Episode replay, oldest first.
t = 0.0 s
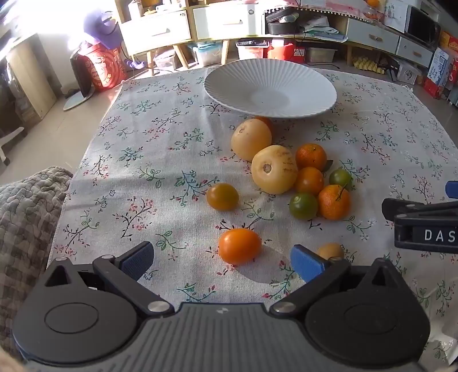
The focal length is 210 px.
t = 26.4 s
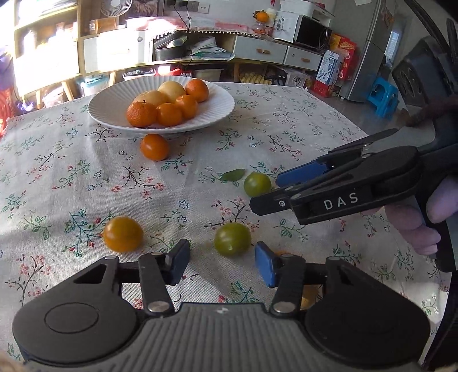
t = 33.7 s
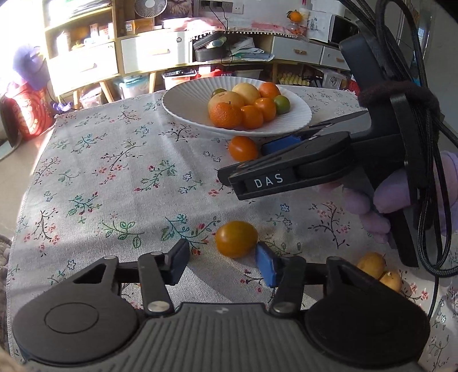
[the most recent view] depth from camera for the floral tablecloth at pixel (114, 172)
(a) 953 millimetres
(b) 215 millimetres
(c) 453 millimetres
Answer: (b)
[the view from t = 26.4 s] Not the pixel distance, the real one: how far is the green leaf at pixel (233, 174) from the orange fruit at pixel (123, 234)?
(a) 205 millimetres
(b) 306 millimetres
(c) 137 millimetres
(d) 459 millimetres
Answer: (c)
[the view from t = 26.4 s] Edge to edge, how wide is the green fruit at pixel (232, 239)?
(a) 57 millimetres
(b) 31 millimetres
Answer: (b)
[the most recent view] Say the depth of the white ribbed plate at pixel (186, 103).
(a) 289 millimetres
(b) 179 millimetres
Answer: (a)
